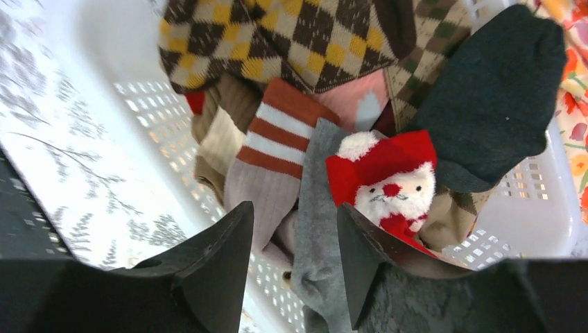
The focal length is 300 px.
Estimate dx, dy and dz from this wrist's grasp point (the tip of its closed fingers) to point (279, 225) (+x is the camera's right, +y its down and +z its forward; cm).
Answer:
(-1.0, 1.7, 4.3)

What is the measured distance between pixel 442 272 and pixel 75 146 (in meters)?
0.279

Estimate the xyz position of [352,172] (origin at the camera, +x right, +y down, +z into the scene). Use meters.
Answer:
(0.034, 0.001, 0.184)

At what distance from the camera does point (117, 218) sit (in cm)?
25.8

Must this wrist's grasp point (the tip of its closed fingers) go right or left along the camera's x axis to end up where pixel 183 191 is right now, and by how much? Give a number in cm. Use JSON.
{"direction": "left", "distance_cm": 6.6}

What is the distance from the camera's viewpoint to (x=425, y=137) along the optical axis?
0.598 feet

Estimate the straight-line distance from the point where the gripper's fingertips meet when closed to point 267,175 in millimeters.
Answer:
47

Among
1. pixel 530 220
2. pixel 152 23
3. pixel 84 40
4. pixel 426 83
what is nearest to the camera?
pixel 84 40

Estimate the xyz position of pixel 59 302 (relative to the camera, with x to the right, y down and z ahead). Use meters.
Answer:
(-0.026, 0.015, 0.033)

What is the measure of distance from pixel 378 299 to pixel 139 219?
0.247 meters

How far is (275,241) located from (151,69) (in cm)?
14.6

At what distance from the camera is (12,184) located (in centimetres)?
23.4

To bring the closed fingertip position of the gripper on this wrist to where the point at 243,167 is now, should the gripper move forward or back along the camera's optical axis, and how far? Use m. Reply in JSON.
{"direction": "forward", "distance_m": 0.040}

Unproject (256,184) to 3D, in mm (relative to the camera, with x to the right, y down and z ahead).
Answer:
(-26, 9, 189)

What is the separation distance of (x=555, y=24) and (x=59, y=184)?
1.258 feet

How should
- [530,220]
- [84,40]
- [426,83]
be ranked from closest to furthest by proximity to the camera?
[84,40]
[426,83]
[530,220]

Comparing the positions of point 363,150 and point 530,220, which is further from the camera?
point 530,220

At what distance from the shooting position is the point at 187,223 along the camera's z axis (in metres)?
0.172

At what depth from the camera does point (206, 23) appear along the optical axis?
0.194 metres

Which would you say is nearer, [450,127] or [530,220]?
[450,127]

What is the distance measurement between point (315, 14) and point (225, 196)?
0.126 meters

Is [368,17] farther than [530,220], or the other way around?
[530,220]

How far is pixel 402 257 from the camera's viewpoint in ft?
0.252

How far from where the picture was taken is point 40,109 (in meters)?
0.231

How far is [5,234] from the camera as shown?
0.236 m

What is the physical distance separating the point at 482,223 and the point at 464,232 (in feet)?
0.278

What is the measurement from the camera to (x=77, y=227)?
251 mm
